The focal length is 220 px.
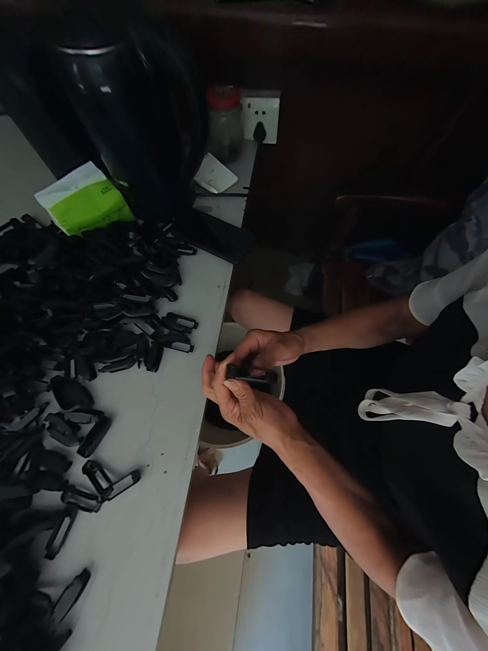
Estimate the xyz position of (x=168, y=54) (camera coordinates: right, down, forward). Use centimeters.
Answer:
(-8.7, -31.1, 25.6)

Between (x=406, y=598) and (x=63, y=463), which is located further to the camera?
(x=63, y=463)

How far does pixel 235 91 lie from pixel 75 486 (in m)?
0.732

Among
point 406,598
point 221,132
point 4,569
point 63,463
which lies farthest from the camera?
point 221,132

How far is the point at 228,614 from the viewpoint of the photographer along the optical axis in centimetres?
67.7

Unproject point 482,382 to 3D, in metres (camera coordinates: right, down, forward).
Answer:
(0.192, 0.046, 0.180)

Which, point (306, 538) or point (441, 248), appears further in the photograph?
point (441, 248)

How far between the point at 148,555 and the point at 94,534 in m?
0.076

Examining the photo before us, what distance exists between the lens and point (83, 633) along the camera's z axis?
265mm

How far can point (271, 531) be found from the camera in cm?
38.7

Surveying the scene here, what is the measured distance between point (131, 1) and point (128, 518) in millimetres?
588

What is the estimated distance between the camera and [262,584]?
70.9 cm

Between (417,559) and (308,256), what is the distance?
3.032 feet

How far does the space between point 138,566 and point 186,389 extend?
0.733 feet

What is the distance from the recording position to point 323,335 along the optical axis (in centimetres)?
35.1

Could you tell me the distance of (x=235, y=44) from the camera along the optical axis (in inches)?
14.44

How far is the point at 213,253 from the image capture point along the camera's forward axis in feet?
1.431

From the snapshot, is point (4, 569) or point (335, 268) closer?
point (4, 569)

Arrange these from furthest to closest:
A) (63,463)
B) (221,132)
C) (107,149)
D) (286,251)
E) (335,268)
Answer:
1. (286,251)
2. (335,268)
3. (221,132)
4. (107,149)
5. (63,463)

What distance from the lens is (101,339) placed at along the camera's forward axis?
0.357 m

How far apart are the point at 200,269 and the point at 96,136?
0.813ft

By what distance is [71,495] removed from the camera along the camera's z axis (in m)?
0.303

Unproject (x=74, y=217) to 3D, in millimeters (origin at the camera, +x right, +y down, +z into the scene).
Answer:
(-301, -192, 396)
